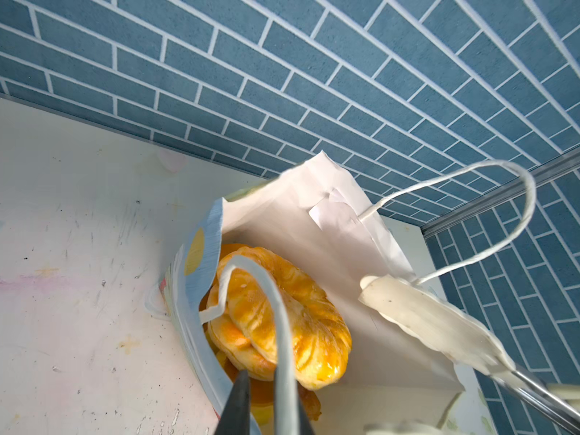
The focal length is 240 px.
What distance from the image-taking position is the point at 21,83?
1.148 feet

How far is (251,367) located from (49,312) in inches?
10.95

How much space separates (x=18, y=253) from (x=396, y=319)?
430 millimetres

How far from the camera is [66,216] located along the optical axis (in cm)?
31.4

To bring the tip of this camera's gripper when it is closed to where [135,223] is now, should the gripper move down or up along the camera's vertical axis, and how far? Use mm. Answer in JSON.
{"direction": "up", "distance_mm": 49}

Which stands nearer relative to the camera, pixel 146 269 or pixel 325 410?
pixel 325 410

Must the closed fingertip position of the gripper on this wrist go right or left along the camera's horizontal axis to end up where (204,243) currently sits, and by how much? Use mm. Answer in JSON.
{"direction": "left", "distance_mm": 45}

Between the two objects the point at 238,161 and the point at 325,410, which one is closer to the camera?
the point at 325,410

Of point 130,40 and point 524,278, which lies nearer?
point 130,40

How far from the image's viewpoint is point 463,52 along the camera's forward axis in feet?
1.422

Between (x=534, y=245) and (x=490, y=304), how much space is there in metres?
0.177

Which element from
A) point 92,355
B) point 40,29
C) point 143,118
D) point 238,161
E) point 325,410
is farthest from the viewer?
point 238,161

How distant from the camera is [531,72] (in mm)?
485

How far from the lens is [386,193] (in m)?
0.723

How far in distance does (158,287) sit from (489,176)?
83.9 cm

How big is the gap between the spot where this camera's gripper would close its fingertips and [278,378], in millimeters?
11

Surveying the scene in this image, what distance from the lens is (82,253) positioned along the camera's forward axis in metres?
0.303

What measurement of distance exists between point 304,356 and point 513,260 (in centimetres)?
81.9

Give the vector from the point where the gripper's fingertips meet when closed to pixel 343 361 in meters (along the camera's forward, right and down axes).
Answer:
(0.099, 0.053, 0.046)

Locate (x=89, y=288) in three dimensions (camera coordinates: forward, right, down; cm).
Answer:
(28.9, -26.8, 8.8)

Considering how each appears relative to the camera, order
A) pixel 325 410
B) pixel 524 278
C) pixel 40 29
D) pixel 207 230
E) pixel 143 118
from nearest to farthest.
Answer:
1. pixel 207 230
2. pixel 325 410
3. pixel 40 29
4. pixel 143 118
5. pixel 524 278

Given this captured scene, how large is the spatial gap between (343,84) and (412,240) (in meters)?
0.557

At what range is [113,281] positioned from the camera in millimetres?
308

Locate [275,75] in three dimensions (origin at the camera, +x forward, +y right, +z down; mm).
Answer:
(412, -27, -212)

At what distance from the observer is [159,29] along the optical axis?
339mm

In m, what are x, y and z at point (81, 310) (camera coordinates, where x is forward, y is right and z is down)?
(0.273, -0.267, 0.110)

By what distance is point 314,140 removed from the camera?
52.9 cm
